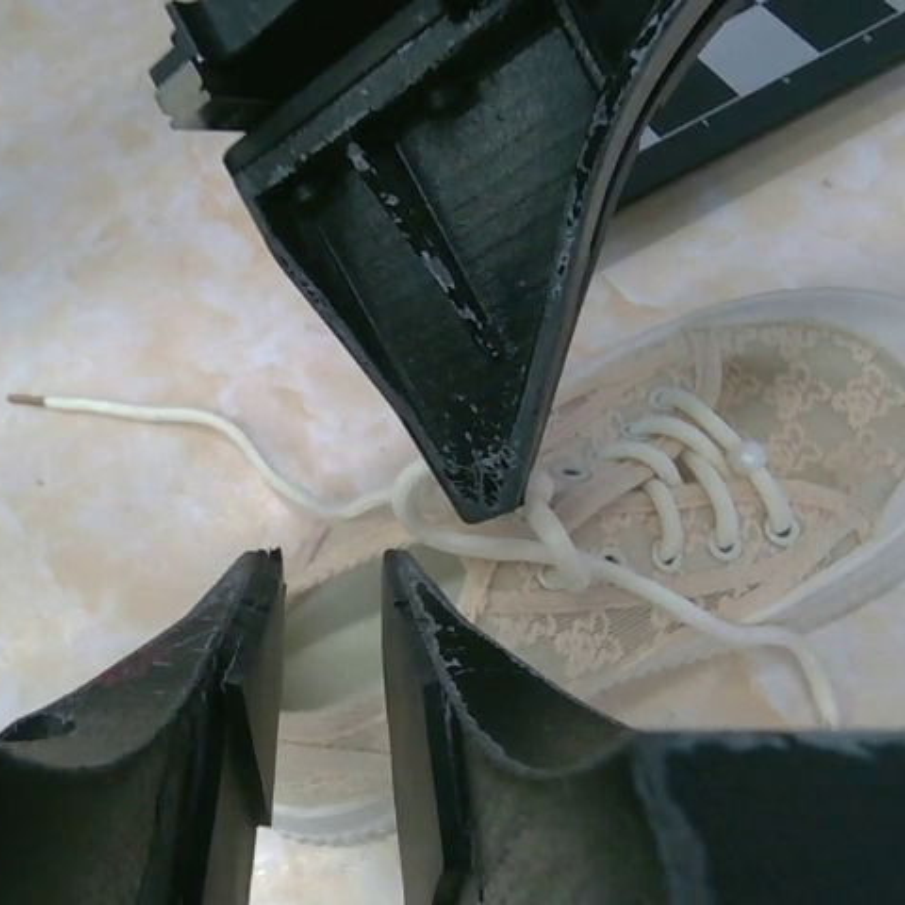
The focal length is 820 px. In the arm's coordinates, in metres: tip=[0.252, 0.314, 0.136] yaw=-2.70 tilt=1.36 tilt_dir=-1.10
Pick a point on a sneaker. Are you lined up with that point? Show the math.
Sneaker: pixel (777, 434)
Going straight down, the gripper lands at: (367, 648)
Gap right in the image ≈ 0.117 m
Gap up in the image ≈ 0.063 m
Image right, in the arm's axes = (cos(yaw), sin(yaw)) = (cos(-2.70), sin(-2.70)) = (-0.904, -0.427)
Image up, in the arm's axes = (-sin(yaw), cos(yaw)) = (0.427, -0.904)
Move = gap right × image right + gap up × image up = 0.117 × (-0.904, -0.427) + 0.063 × (0.427, -0.904) = (-0.079, -0.107) m
New position = tip + move = (0.252, 0.314) + (-0.079, -0.107) = (0.173, 0.207) m
Distance to move = √((-0.079)² + (-0.107)²) = 0.133 m
Lined up (within 0.02 m)? 0.133 ≥ 0.02, so no
